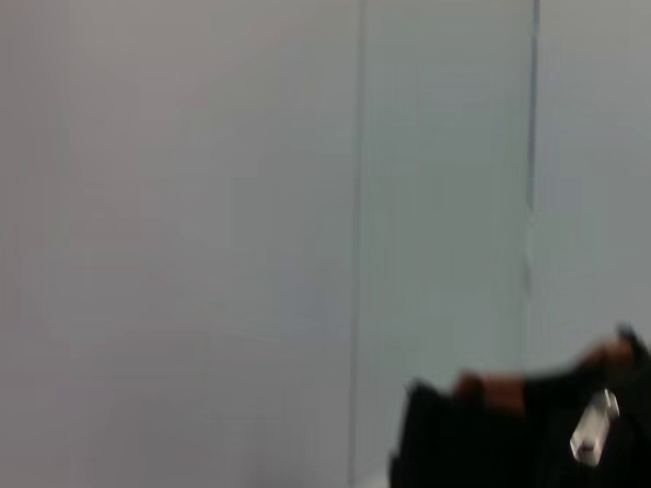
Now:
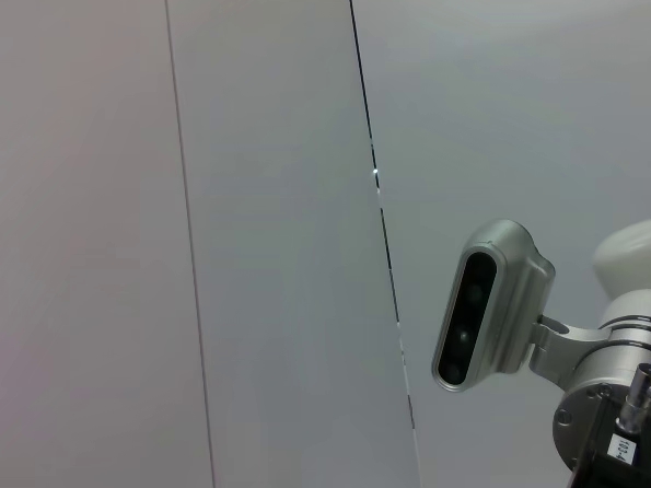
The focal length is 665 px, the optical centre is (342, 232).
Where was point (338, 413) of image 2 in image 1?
[463, 269]
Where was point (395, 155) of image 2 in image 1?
[557, 35]
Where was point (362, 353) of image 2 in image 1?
[492, 223]
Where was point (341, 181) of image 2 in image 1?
[499, 55]
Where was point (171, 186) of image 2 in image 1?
[347, 42]
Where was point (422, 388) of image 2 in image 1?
[543, 264]
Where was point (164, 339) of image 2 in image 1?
[329, 176]
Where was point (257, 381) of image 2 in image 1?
[398, 227]
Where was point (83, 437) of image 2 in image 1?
[263, 241]
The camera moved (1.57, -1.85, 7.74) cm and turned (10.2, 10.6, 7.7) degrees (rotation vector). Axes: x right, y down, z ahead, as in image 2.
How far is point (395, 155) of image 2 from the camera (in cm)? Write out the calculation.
Same point in image 1: (557, 35)
Lens distortion: small
Corrected for the turn = (557, 35) rotated by (-10.2, -10.6, -7.7) degrees = (404, 147)
Parallax in x = 404 - 395 = 9 px, too small to triangulate
Depth ≈ 91.8 cm
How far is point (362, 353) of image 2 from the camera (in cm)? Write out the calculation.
Same point in image 1: (492, 223)
Lens distortion: small
Corrected for the turn = (492, 223) rotated by (-10.2, -10.6, -7.7) degrees = (373, 329)
Parallax in y = 329 - 353 = -24 px
Pixels from centre = 329 - 232 = 97 px
Depth = (focal length · move down - pixels from centre · move ahead) / parallax = (665 · (-1.85) - 97 · 7.74) / (-24) = (-1230.25 - 750.78) / (-24) = -1981.03 / (-24) = 82.5 cm
